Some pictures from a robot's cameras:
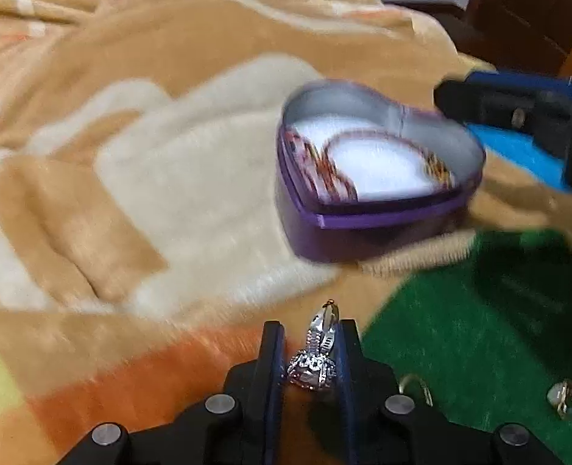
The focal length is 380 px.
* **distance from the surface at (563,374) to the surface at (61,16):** 22.2 in
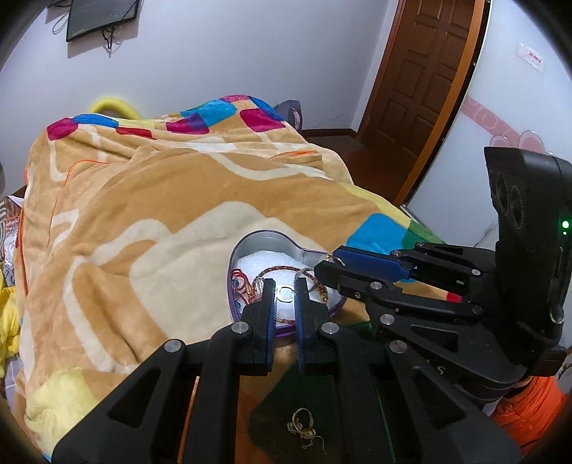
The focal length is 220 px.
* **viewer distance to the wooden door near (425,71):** 43.8 in
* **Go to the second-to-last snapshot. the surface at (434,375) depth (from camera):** 4.8 in
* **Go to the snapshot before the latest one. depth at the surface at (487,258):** 5.8 in
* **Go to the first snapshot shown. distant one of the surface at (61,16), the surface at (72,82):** the surface at (61,16)
